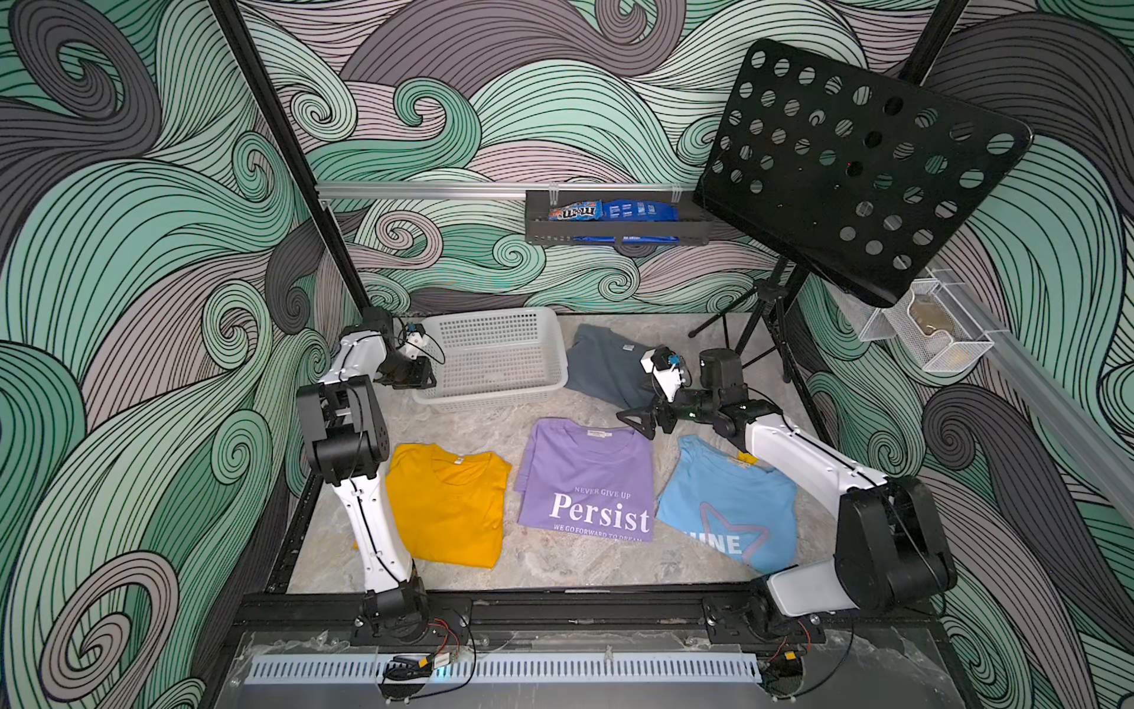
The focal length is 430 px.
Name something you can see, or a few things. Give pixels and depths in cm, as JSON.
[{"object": "black vertical frame post", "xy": [254, 57], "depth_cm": 76.5}, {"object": "black perforated music stand", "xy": [831, 165], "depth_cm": 66.0}, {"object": "blue candy packet", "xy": [629, 210], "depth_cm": 93.6}]
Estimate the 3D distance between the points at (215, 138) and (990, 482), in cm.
136.6
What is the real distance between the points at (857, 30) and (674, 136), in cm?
33.6
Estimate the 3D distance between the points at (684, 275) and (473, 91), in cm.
68.9
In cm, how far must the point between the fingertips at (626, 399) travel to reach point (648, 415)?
10.6
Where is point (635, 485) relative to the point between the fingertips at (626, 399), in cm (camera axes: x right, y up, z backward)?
2.8, -18.7, -5.6
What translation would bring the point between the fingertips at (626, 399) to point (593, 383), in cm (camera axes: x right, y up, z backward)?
-5.0, 1.5, -20.3
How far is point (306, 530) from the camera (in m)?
0.85
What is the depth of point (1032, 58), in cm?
60.6
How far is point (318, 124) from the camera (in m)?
0.87
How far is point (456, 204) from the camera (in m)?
1.03
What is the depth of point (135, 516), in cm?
57.5
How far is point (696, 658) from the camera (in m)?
0.72
